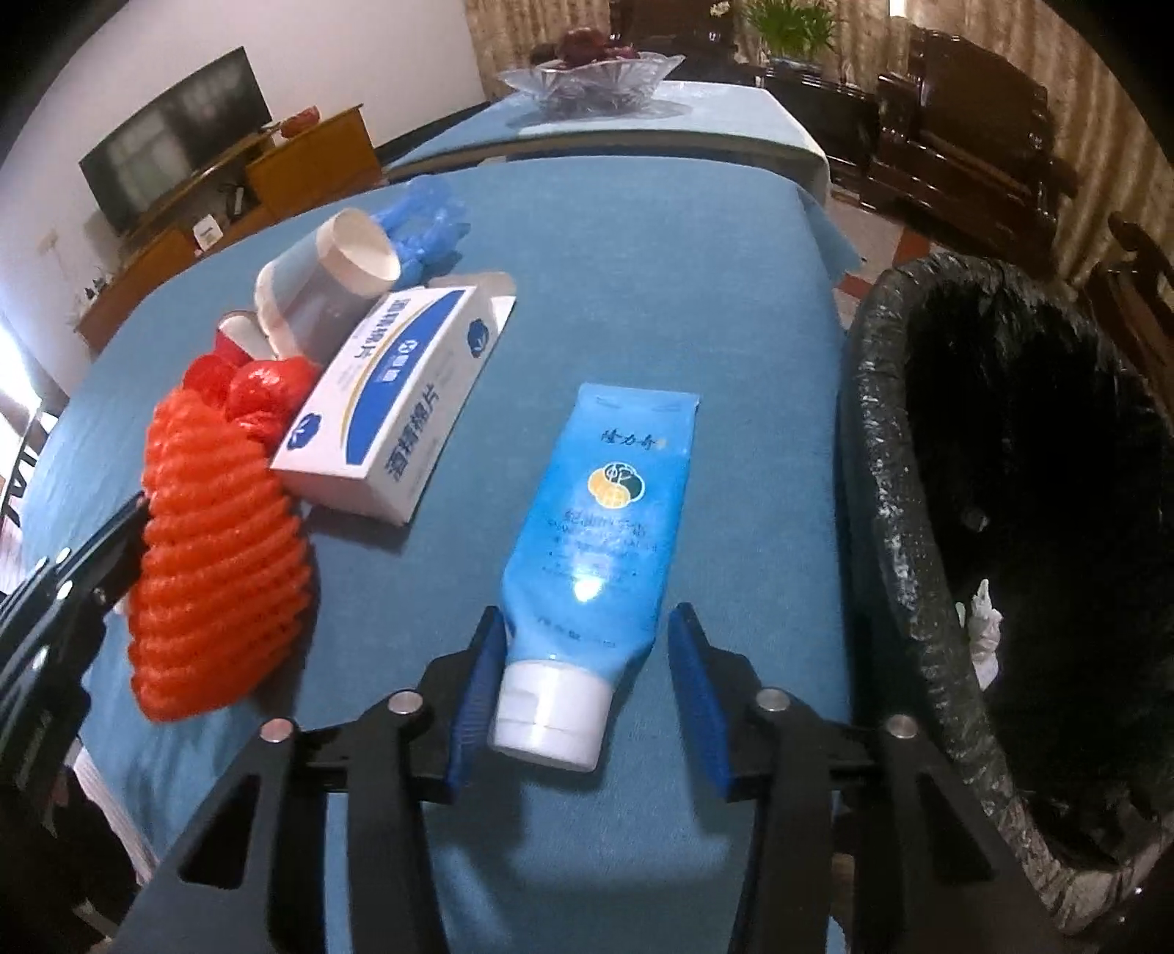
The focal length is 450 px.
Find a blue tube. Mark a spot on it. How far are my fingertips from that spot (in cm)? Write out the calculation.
Where the fingertips would meet: at (591, 623), depth ≈ 12.9 cm
Blue tube: at (602, 514), depth ≈ 13.0 cm
Ahead = object depth − fingertip depth = 13.0 − 12.9 = 0.1 cm
Right of the fingertips ≈ 0.3 cm
Down from the fingertips ≈ -3.2 cm
Straight-line distance = √(ahead² + right² + down²) = √(0.1² + 0.3² + (-3.2)²) = 3.2 cm
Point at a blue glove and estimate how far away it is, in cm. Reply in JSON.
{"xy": [430, 219], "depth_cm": 22.7}
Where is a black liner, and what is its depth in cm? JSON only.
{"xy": [880, 439], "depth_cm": 11.1}
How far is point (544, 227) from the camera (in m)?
0.25
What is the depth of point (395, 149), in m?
2.30
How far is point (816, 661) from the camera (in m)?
0.11
